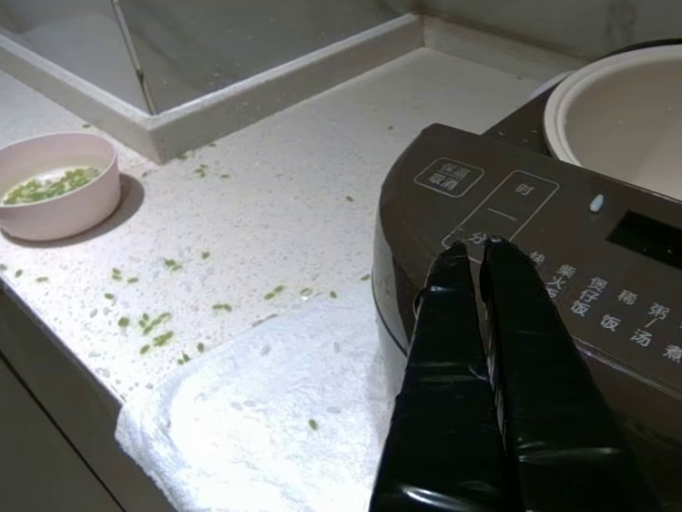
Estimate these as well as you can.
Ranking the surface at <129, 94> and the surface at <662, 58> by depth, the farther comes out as the surface at <129, 94>.
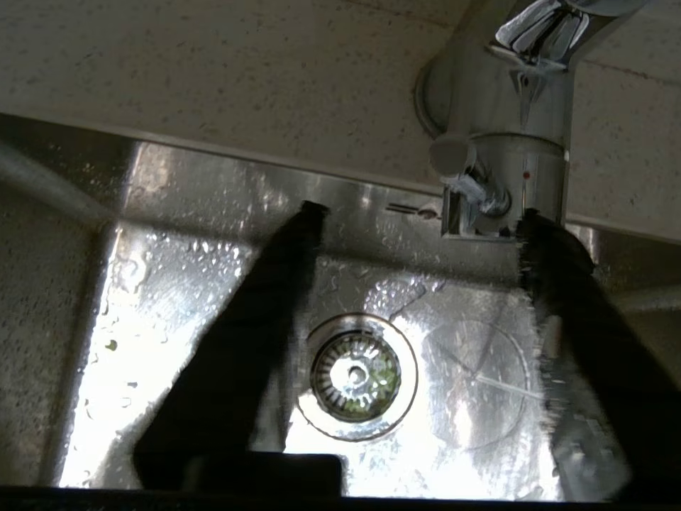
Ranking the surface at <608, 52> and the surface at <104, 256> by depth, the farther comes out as the surface at <104, 256>.
